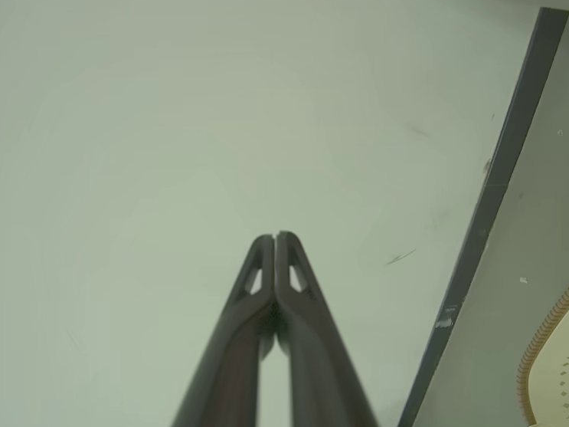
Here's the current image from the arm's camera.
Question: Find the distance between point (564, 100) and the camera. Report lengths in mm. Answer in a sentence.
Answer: The estimated depth of point (564, 100) from the camera is 539 mm.

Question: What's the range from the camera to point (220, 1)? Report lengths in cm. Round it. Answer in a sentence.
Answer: Along the camera's viewing axis, point (220, 1) is 45 cm out.

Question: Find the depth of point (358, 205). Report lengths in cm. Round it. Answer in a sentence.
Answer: From the lens, point (358, 205) is about 68 cm away.

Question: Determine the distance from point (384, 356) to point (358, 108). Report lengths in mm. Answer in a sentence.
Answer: The distance separating point (384, 356) and point (358, 108) is roughly 594 mm.

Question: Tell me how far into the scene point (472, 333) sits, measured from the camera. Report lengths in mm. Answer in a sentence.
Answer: The camera is separated from point (472, 333) by 773 mm.

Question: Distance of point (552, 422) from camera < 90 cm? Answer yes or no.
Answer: yes

